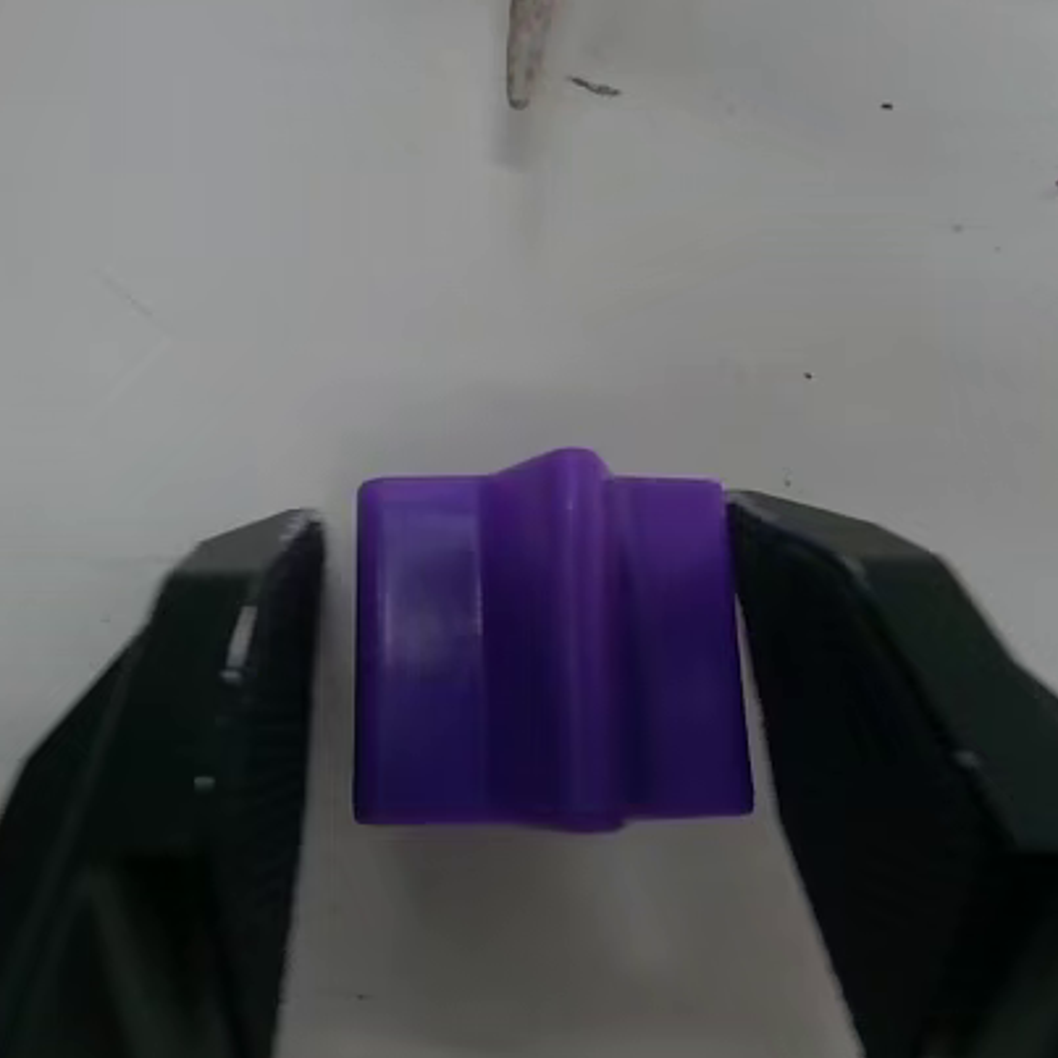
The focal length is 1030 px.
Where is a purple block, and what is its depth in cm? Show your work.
Pixel: (544, 605)
Opposite edges: (358, 640), (736, 640)
Size in the image = 736 - 358 = 378 px
Actual size ≈ 3.2 cm
Distance from the camera = focal length × actual size / size in the image = 1030 × 3.2 / 378 = 8.7 cm
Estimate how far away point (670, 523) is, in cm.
8.9
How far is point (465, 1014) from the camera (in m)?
0.088
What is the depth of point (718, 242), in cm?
11.5
